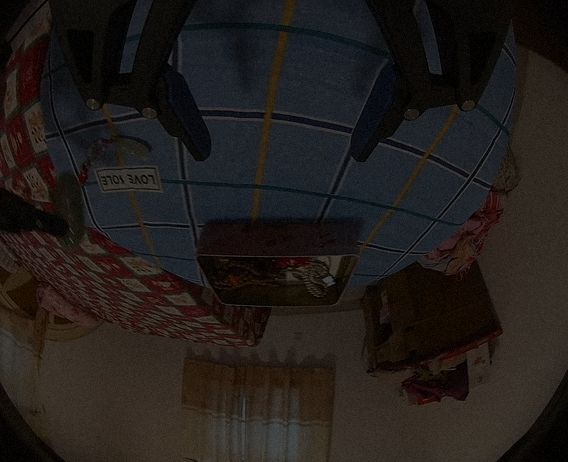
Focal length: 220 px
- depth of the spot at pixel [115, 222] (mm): 245
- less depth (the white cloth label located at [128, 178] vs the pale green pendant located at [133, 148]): pale green pendant
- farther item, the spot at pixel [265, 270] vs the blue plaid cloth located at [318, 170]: spot at pixel [265, 270]
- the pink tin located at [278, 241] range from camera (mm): 249
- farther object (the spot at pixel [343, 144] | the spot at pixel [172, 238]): spot at pixel [172, 238]
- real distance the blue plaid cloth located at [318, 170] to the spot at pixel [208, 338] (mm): 1159
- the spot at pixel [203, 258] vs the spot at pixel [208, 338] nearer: spot at pixel [203, 258]
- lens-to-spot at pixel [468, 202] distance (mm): 211
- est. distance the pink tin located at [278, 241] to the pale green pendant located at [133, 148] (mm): 189
